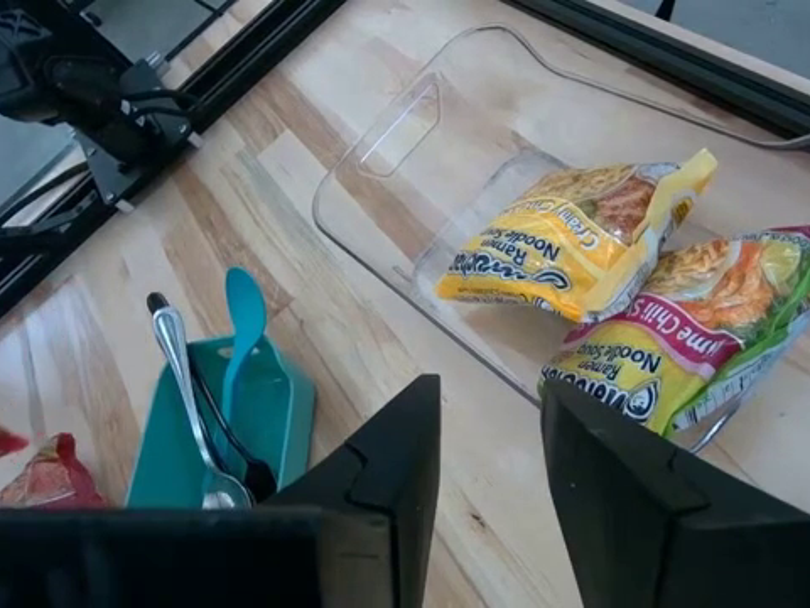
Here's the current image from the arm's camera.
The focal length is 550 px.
In the tool frame, what is the left/right and up/down move toward the spoon at (226,492)?
A. left by 6.2 inches, down by 7.6 inches B. right by 6.2 inches, down by 7.6 inches C. left by 6.2 inches, up by 7.6 inches D. right by 6.2 inches, up by 7.6 inches
A
fingers to the yellow pack at (564,254) how far
A. 3.3 inches B. 7.2 inches C. 15.7 inches
B
Is the separation between the red-and-yellow ramen packet at (675,355) and the tool tip below 3 inches?
A. Yes B. No
B
Along the line the hand is pointing, how far ahead of the fingertips does the spoon at (226,492) lie?
A. 2.9 inches B. 1.7 inches C. 8.1 inches D. 4.8 inches
C
